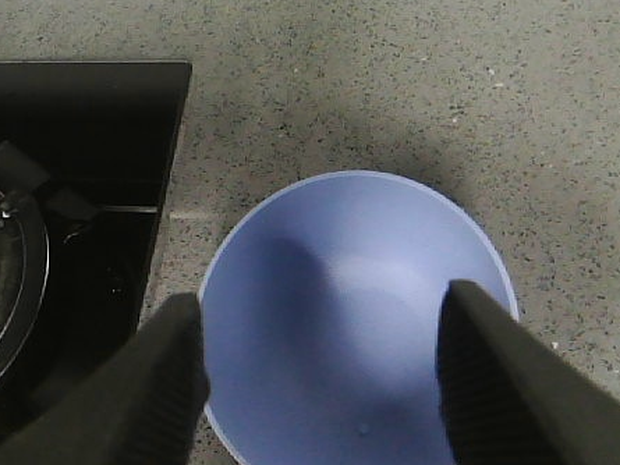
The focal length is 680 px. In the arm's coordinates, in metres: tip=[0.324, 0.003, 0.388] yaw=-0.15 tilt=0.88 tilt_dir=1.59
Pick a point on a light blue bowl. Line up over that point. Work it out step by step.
Light blue bowl: at (344, 364)
Where the gripper would land: (424, 450)
Gap right in the image ≈ -0.039 m
Gap up in the image ≈ 0.047 m
Image right, in the arm's axes = (cos(yaw), sin(yaw)) = (cos(-0.15), sin(-0.15)) = (0.989, -0.149)
Image up, in the arm's axes = (-sin(yaw), cos(yaw)) = (0.149, 0.989)
Move = gap right × image right + gap up × image up = -0.039 × (0.989, -0.149) + 0.047 × (0.149, 0.989) = (-0.032, 0.052) m
Goal = tip + move = (0.324, 0.003) + (-0.032, 0.052) = (0.292, 0.055) m
Length of the move = √((-0.032)² + 0.052²) = 0.061 m
Lined up before moving (within 0.02 m)? 0.061 ≥ 0.02, so no
